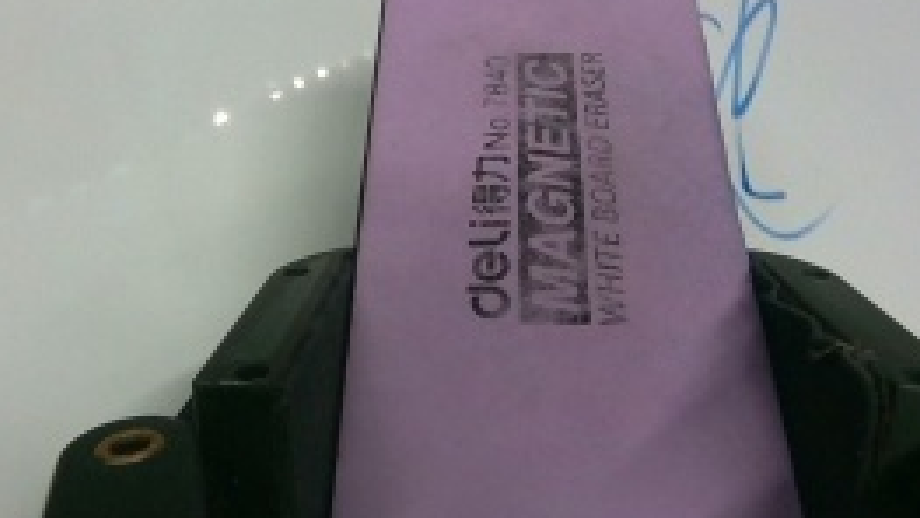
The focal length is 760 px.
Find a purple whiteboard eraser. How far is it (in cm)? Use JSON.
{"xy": [564, 484], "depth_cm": 7.7}
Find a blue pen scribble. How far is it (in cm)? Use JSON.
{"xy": [746, 26], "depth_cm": 18.9}
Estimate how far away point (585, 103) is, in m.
0.100
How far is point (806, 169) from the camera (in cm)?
16.6
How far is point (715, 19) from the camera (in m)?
0.189
